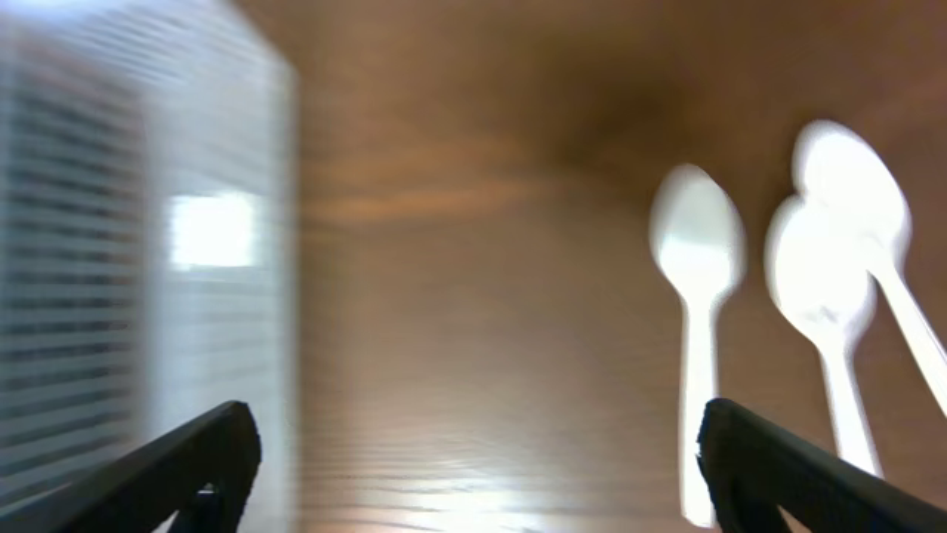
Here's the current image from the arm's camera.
Rotate this image 180 degrees: would the handle at 699,364 then appear lower than the spoon at 696,219? Answer in JSON.
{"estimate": "no"}

If the robot grabbed at the view's centre and missed the handle at 699,364, which way should the next attempt move, left or right? Answer in JSON.
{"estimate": "right"}

Is the spoon at 696,219 closer to the image's right edge than to its left edge? Answer in JSON.
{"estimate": "yes"}

